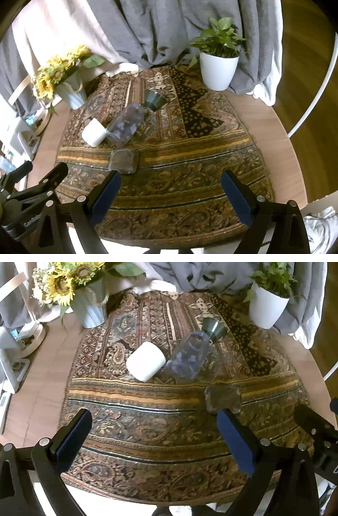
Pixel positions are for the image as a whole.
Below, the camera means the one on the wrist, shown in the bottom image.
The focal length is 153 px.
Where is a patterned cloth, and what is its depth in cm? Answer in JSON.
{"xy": [156, 421], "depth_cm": 28.8}
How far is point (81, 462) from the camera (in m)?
0.238
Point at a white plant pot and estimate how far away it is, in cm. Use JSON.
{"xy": [268, 309], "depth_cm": 37.3}
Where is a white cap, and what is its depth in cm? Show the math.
Pixel: (146, 362)
Opposite edges: (132, 375), (158, 348)
Size in the image = √((158 − 132)² + (375 − 348)²) = 37 px
Physical size ≈ 8.1 cm
Distance = focal length × physical size / size in the image = 153 × 8.1 / 37 = 33.5 cm
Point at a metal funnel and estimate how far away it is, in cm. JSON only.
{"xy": [214, 328], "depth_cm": 37.4}
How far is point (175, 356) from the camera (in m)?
0.308
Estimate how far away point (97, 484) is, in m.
0.211
